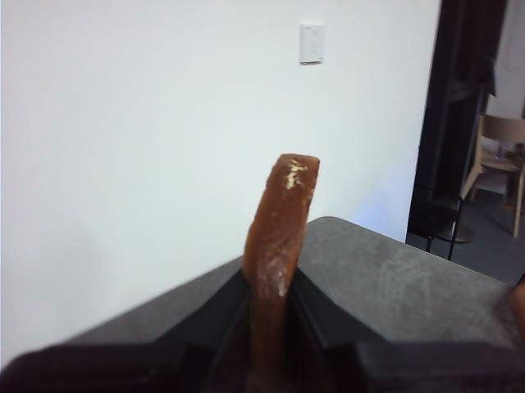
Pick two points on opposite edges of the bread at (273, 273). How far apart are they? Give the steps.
Real span ~ 1.5 cm
Edge pixels: (242, 269), (293, 276)
Apparent span = sqrt((293 - 242)**2 + (276 - 269)**2) = 51 px
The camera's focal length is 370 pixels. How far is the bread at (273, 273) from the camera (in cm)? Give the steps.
Distance = focal length * real span / apparent span = 370 * 1.5 / 51 = 10.9 cm
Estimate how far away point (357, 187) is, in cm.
133.8
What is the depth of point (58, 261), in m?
0.655
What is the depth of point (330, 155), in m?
1.151
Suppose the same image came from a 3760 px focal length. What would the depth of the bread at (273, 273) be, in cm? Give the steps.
Distance = focal length * real span / apparent span = 3760 * 1.5 / 51 = 110.6 cm
